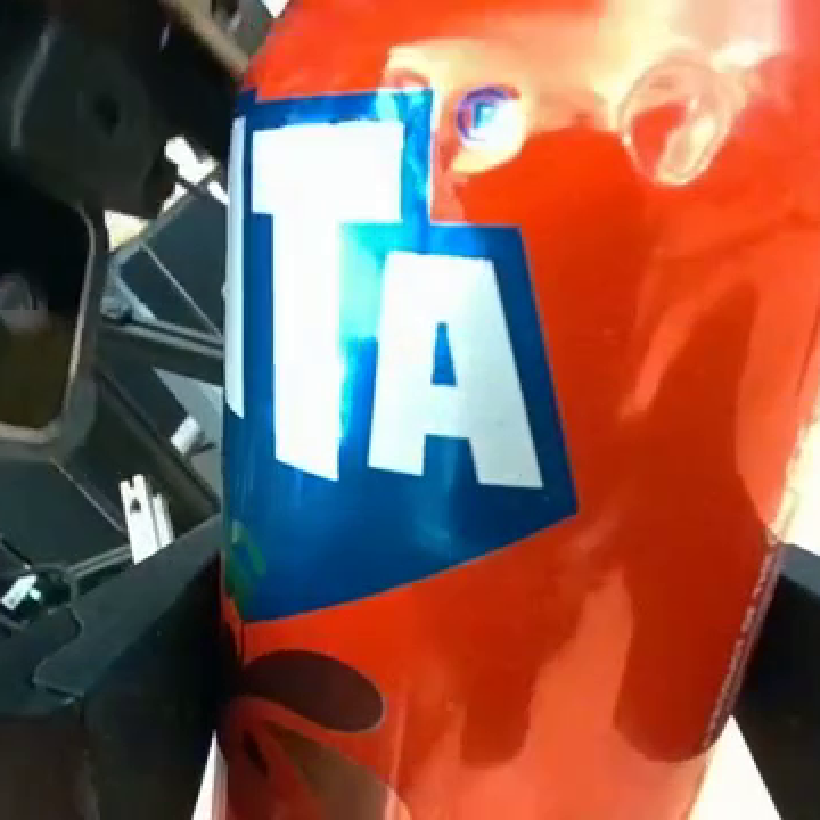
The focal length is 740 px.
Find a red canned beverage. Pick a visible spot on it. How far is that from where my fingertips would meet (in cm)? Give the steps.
Where the fingertips would meet: pixel (476, 540), depth ≈ 10.9 cm
Red canned beverage: pixel (566, 185), depth ≈ 5.4 cm
Ahead = object depth - fingertip depth = 5.4 - 10.9 = -5.5 cm
Right of the fingertips ≈ 0.1 cm
Down from the fingertips ≈ -3.6 cm
Distance = √(ahead² + right² + down²) = √((-5.5)² + 0.1² + (-3.6)²) = 6.6 cm
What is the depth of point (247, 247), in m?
0.069
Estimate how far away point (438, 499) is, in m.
0.063
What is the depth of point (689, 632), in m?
0.069
